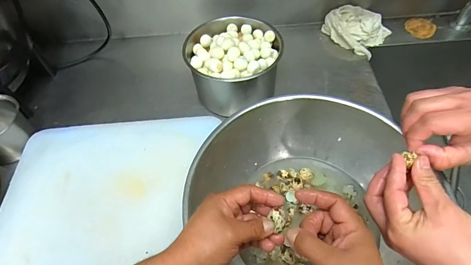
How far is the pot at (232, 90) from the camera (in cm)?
63.2
